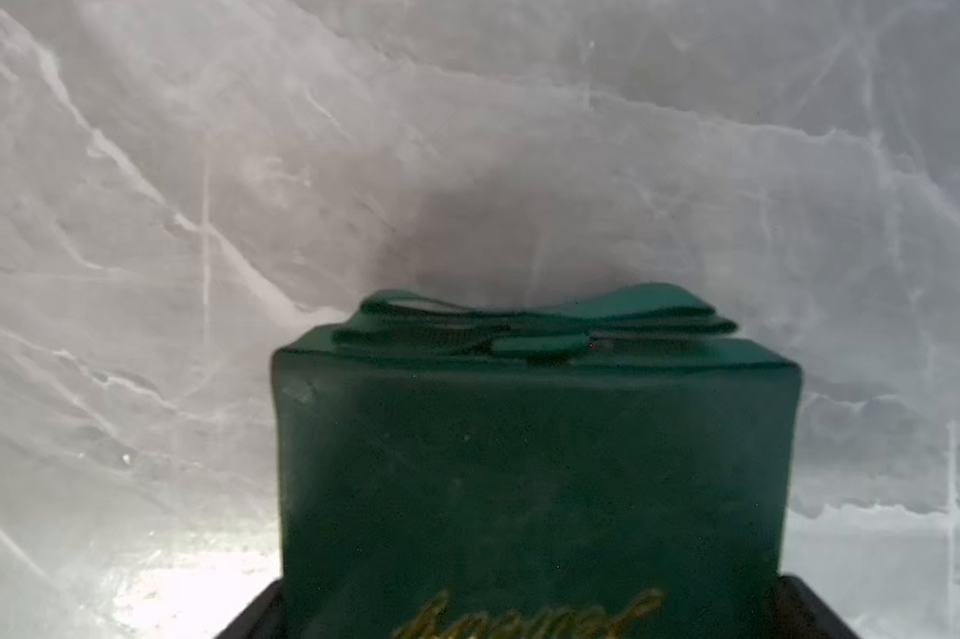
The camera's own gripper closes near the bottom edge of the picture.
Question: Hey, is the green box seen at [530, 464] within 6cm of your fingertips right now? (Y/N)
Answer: Y.

